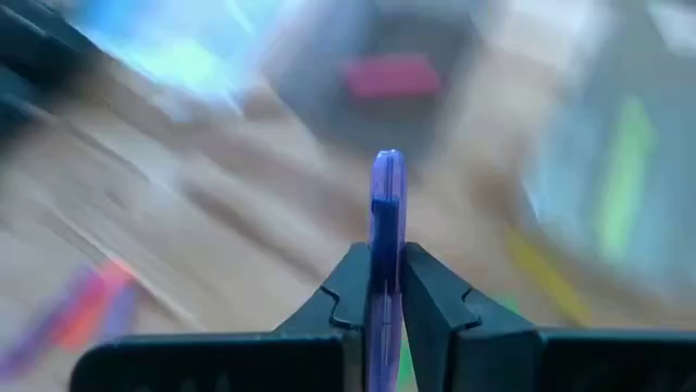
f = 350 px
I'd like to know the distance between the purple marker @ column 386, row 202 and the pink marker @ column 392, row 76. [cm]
About 28.9 centimetres, straight-line.

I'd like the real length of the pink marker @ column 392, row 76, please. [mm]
Estimated 93 millimetres.

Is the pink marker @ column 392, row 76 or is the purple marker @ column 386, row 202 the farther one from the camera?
The farther one is the pink marker.

